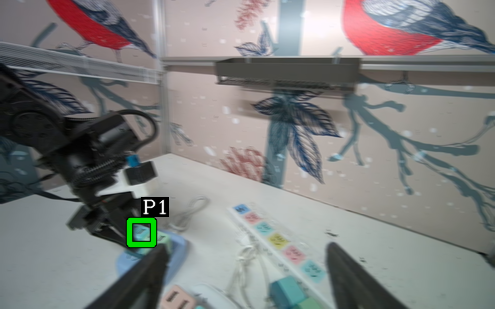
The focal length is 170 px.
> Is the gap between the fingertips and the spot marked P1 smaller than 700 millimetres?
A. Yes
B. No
A
